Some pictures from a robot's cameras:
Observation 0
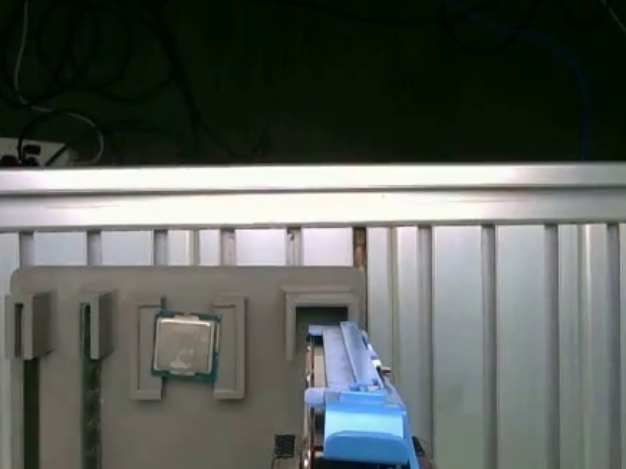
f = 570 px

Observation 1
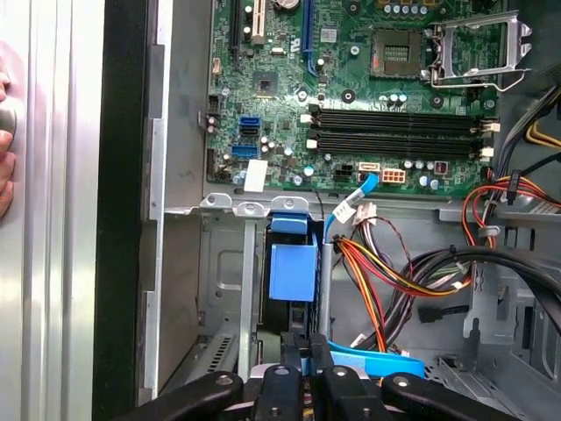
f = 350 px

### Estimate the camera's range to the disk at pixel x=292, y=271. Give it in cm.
16.2

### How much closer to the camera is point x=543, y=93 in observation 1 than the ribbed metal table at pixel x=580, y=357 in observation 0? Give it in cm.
5.9

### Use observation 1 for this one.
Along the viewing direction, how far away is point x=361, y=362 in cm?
19.6

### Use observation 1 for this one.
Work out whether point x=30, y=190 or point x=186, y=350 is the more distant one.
point x=30, y=190

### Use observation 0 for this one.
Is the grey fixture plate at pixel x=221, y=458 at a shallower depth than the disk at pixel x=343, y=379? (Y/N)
N

